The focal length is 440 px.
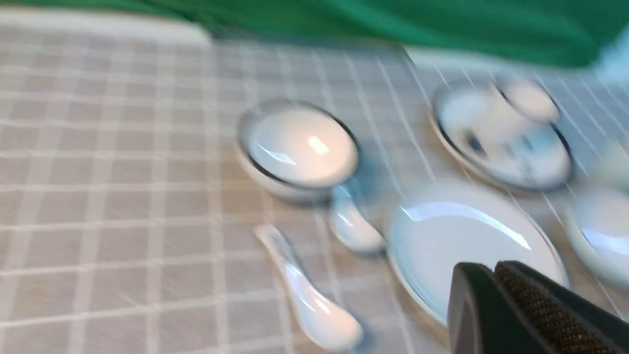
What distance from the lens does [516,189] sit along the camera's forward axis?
1.648 feet

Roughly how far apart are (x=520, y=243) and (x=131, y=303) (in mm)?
367

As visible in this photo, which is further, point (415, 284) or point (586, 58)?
point (586, 58)

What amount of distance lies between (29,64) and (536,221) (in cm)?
56.9

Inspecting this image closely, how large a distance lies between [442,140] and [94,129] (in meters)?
0.369

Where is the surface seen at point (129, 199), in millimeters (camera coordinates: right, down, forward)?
(-159, 14, 380)

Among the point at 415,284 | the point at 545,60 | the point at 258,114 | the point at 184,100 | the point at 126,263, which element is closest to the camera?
the point at 126,263

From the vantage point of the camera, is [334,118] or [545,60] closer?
[334,118]

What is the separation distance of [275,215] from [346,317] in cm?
11.6

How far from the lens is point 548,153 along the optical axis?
0.581 meters

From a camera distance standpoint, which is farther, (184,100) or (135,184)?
(184,100)

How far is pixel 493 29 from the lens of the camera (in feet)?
2.244

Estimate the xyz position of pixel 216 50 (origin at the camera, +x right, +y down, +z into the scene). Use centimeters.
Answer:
(-12.4, -16.5, 55.7)

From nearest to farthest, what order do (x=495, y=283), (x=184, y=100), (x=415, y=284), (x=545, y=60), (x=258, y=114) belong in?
(x=495, y=283), (x=415, y=284), (x=258, y=114), (x=184, y=100), (x=545, y=60)

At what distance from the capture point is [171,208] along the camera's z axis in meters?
0.385

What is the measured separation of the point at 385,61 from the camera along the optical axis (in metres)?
0.645

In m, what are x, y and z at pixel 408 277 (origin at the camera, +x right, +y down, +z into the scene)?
(0.079, 0.082, 0.381)

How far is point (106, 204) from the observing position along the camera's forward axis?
37.1 centimetres

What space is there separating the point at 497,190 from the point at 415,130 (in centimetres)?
11.8

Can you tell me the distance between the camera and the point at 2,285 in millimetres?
308

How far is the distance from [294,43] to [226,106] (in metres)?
0.176

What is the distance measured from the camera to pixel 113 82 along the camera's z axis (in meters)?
0.473

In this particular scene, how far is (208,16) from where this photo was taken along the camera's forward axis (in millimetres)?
579
